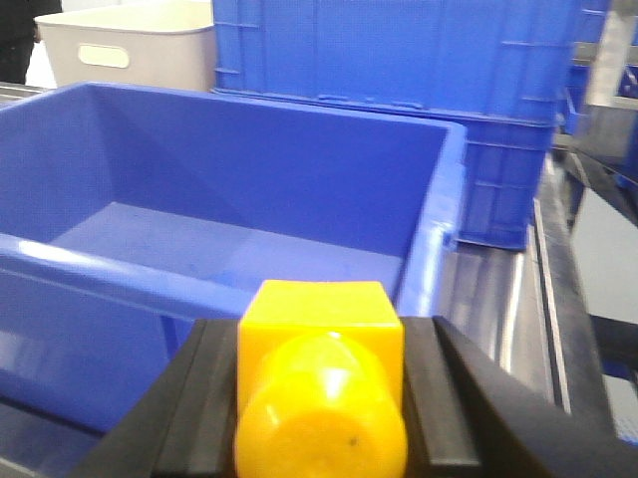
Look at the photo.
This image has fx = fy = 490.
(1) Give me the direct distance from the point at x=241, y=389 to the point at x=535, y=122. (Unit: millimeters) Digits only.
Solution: 535
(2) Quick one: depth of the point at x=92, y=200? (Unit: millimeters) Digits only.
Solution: 659
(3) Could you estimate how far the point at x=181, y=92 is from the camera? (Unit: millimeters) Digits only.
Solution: 595
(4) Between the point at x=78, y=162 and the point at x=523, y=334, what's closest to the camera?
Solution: point at x=523, y=334
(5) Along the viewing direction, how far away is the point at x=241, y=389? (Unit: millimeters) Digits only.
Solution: 91
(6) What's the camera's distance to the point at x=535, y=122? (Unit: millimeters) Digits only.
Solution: 543
